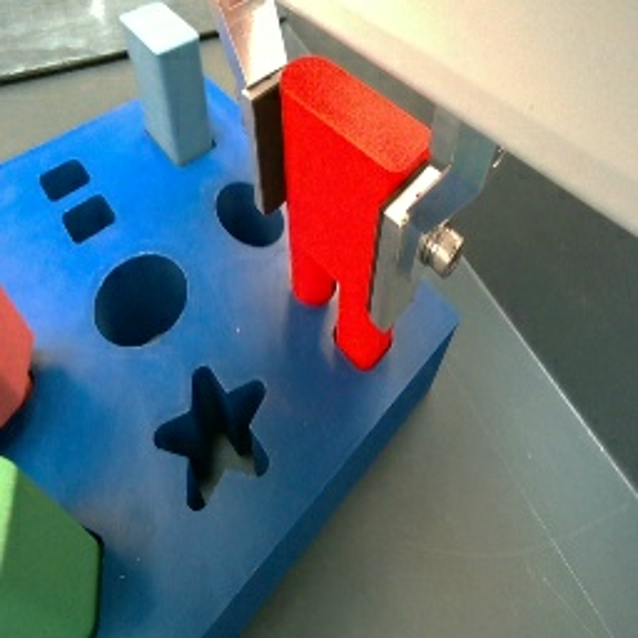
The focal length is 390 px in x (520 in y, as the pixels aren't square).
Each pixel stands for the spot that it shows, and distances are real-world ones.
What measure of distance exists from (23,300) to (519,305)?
26.9cm

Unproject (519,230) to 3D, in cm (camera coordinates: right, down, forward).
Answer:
(12.5, -4.0, 23.2)

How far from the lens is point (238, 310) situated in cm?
18.3

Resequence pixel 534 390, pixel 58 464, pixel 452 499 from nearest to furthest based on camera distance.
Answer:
1. pixel 58 464
2. pixel 452 499
3. pixel 534 390

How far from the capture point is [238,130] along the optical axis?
248mm

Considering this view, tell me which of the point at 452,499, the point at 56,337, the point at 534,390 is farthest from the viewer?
the point at 534,390

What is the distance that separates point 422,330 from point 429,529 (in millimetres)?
73

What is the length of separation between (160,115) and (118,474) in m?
0.150

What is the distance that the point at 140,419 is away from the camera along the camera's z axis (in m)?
0.155

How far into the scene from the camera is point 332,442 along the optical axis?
0.507 ft

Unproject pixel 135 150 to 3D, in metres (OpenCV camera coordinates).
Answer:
(-0.107, -0.077, 0.235)

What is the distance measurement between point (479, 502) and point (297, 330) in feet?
0.370

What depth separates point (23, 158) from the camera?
0.228m

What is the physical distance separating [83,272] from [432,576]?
19.9 centimetres

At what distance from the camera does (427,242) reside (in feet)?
0.358

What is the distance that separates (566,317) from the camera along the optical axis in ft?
0.705

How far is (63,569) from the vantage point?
0.348 feet

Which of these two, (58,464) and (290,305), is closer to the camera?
(58,464)

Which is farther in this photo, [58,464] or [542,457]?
[542,457]

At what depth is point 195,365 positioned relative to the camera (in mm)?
168

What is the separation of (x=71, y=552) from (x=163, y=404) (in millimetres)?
54

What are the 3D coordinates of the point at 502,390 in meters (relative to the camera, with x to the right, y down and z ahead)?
(0.110, 0.031, 0.224)
